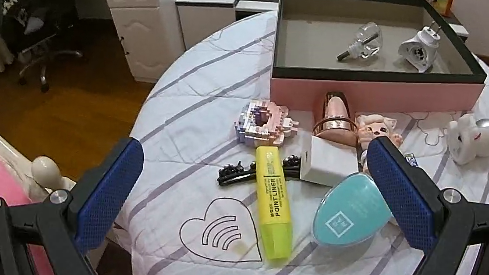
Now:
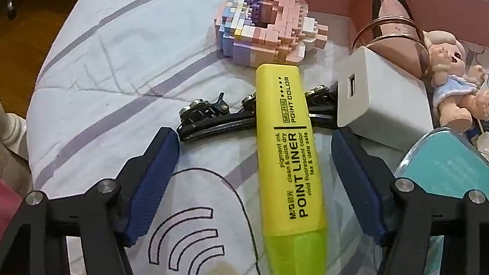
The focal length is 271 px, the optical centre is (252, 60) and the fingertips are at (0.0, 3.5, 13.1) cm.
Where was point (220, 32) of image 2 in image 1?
[237, 130]
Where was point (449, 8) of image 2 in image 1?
[390, 94]
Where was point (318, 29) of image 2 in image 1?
[292, 124]
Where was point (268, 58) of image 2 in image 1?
[263, 143]
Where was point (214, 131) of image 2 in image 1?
[236, 179]
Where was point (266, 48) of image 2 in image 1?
[262, 138]
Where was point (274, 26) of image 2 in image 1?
[267, 125]
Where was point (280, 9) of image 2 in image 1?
[270, 115]
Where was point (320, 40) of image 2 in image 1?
[293, 130]
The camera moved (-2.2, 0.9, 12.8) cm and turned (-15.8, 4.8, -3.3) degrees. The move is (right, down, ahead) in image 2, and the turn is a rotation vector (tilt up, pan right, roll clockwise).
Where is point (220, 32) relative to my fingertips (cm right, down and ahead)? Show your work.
Match in image 1: (237, 130)
Lens distortion: too large to triangulate
Estimated depth: about 14.6 cm
Right of the camera = (x - centre x) * depth / focal length = (220 - 252) * 14.6 / 271 = -1.7 cm
Down from the camera = (y - centre y) * depth / focal length = (32 - 60) * 14.6 / 271 = -1.5 cm
From the fingertips = (right, down, depth) - fingertips = (-1.7, -1.5, 14.6) - (0.0, 3.5, 13.1) = (-1.7, -5.0, 1.5) cm
Is that point where the fingertips would close? no
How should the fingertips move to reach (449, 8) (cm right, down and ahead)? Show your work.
Match in image 1: (390, 94)
Lens distortion: too large to triangulate
Estimated depth: about 16.5 cm
Right of the camera: about 15.2 cm
Down from the camera: about -4.0 cm
From the fingertips = (right, down, depth) - fingertips = (15.2, -4.0, 16.5) - (0.0, 3.5, 13.1) = (15.2, -7.5, 3.4) cm
Is that point where the fingertips would close? no
